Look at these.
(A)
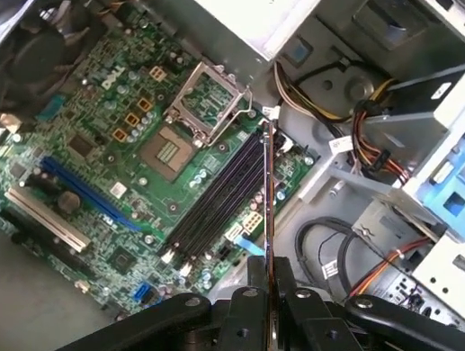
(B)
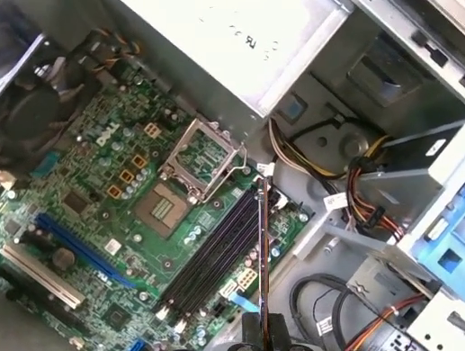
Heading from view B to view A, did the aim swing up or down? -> Down.
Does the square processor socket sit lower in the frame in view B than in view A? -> Yes.
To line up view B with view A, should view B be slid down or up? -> Up.
